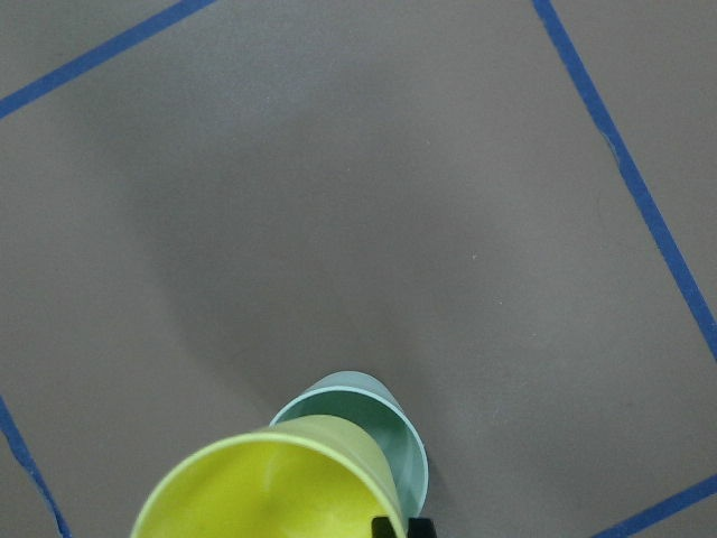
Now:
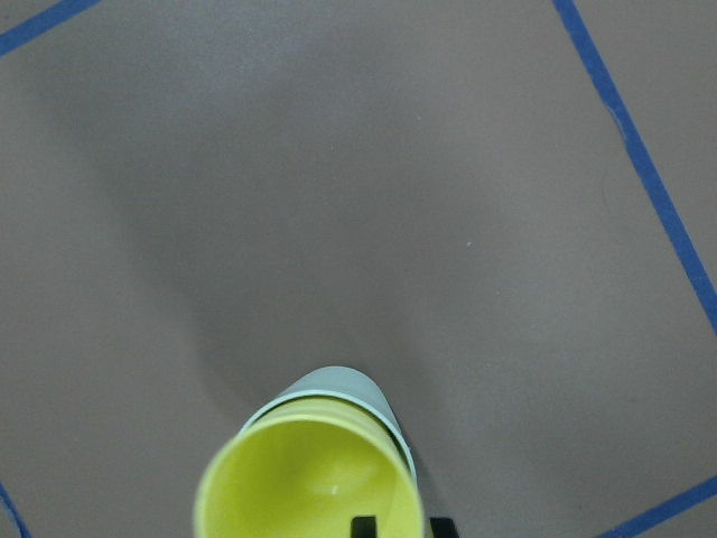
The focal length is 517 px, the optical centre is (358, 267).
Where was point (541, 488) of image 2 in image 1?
[543, 487]
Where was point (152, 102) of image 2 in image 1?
[188, 129]
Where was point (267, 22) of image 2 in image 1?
[291, 58]
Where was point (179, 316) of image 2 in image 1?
[209, 322]
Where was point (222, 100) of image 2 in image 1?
[250, 127]
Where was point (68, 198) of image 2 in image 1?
[111, 215]
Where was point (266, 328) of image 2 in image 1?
[287, 334]
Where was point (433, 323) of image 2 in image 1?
[441, 330]
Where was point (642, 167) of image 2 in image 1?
[635, 187]
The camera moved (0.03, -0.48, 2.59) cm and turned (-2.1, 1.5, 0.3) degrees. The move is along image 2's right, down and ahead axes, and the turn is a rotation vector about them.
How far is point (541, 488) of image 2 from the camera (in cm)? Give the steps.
Same point in image 1: (543, 487)
Lens distortion: small
Without the rotation = (543, 487) rotated by (2.1, -1.5, -0.3) degrees = (526, 462)
Shift in y = 462 − 488 = -26 px
Pixels from centre = 462 − 267 = 195 px
Depth = (focal length × move down − pixels from centre × move ahead) ÷ shift = (517 × (-0.48) − 195 × 2.59) ÷ (-26) = (-248.16 − 505.05) ÷ (-26) = -753.21 ÷ (-26) = 29.0 cm
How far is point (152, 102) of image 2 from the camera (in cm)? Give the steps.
Same point in image 1: (188, 129)
Lens distortion: small
Without the rotation = (188, 129) rotated by (2.1, -1.5, -0.3) degrees = (170, 108)
Shift in x = 170 − 152 = 18 px
Pixels from centre = 170 − 358 = -188 px
Depth = (focal length × move right − pixels from centre × move ahead) ÷ shift = (517 × 0.03 − (-188) × 2.59) ÷ 18 = (15.51 − (-486.92)) ÷ 18 = 502.43 ÷ 18 = 27.9 cm
